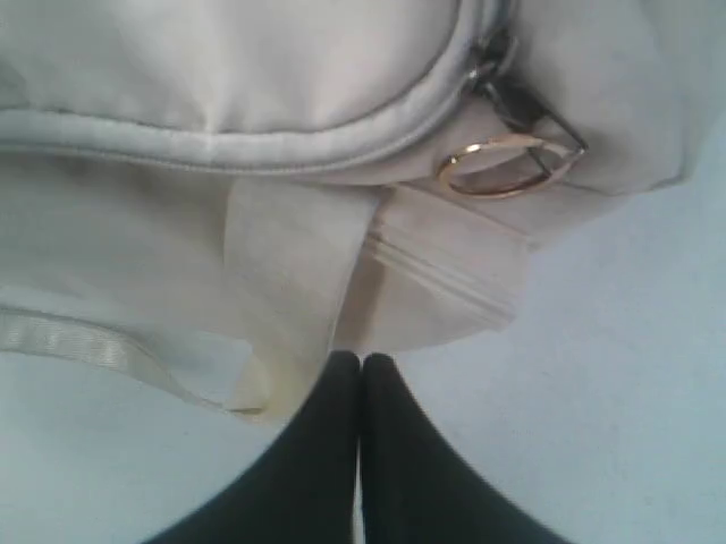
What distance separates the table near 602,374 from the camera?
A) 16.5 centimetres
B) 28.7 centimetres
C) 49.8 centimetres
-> B) 28.7 centimetres
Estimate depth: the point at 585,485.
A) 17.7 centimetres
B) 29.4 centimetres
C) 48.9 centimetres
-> B) 29.4 centimetres
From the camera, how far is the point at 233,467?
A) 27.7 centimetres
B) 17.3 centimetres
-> A) 27.7 centimetres
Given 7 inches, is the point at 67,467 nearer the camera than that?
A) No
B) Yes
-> A) No
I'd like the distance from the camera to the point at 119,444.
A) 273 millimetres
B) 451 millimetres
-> A) 273 millimetres
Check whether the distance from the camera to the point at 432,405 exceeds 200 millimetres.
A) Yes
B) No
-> A) Yes
